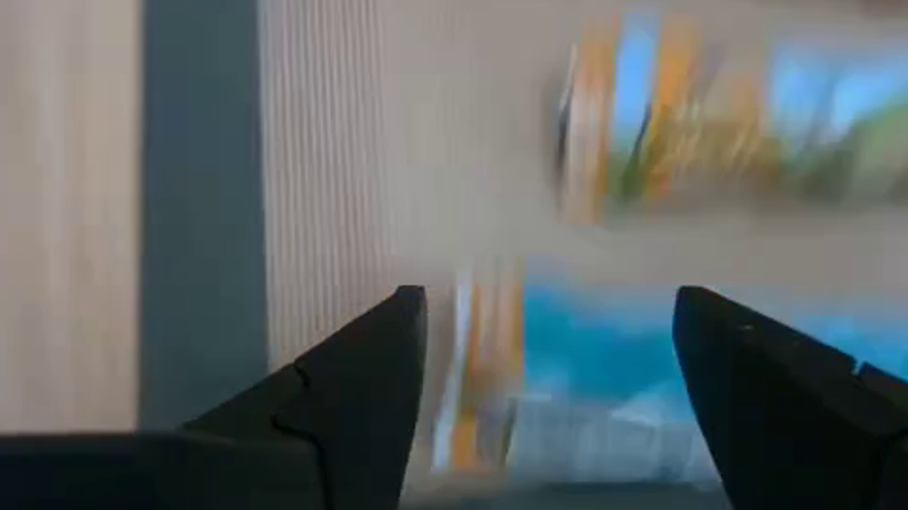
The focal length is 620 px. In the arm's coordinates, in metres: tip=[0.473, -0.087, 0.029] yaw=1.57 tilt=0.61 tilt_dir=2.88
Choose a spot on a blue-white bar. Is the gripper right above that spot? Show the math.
Blue-white bar: pixel (614, 363)
Spot straight below the gripper: (521, 318)
Gap right in the picture ≈ 0.021 m
Gap up in the picture ≈ -0.010 m
Picture right, in the arm's axes = (cos(yaw), sin(yaw)) = (cos(1.57), sin(1.57)) = (0.001, 1.000)
Picture up, in the arm's axes = (-sin(yaw), cos(yaw)) = (-1.000, 0.001)
Move = gap right · picture right + gap up · picture up = 0.021 · (0.001, 1.000) + (-0.010) · (-1.000, 0.001) = (0.010, 0.021) m
New position = tip + move = (0.473, -0.087) + (0.010, 0.021) = (0.483, -0.066) m
Length of the move = √(0.010² + 0.021²) = 0.023 m
Lined up (within 0.02 m)? 0.023 ≥ 0.02, so no
